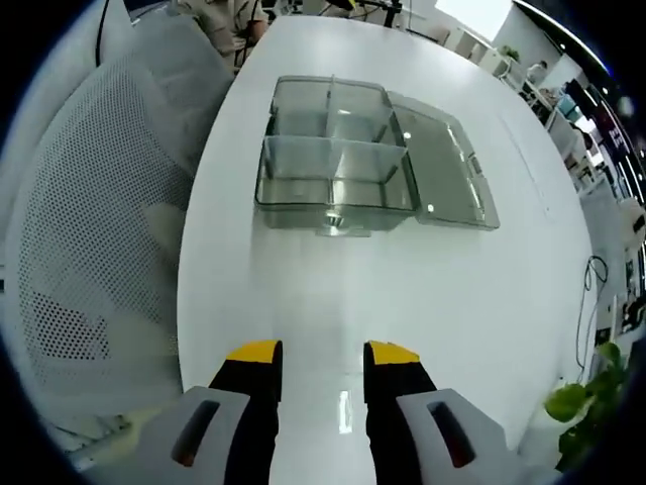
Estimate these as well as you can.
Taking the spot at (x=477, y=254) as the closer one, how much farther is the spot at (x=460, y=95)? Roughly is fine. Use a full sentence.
With the spot at (x=477, y=254) set to zero depth, the spot at (x=460, y=95) sits at 11 cm.
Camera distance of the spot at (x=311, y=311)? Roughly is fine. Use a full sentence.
The camera depth at the spot at (x=311, y=311) is 16 cm.
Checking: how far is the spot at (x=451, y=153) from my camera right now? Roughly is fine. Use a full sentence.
From the lens, the spot at (x=451, y=153) is about 20 cm away.
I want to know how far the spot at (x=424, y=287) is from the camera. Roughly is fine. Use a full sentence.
The spot at (x=424, y=287) sits 17 cm from the camera.
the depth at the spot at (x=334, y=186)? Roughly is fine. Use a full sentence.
The image puts the spot at (x=334, y=186) at a depth of 19 cm.
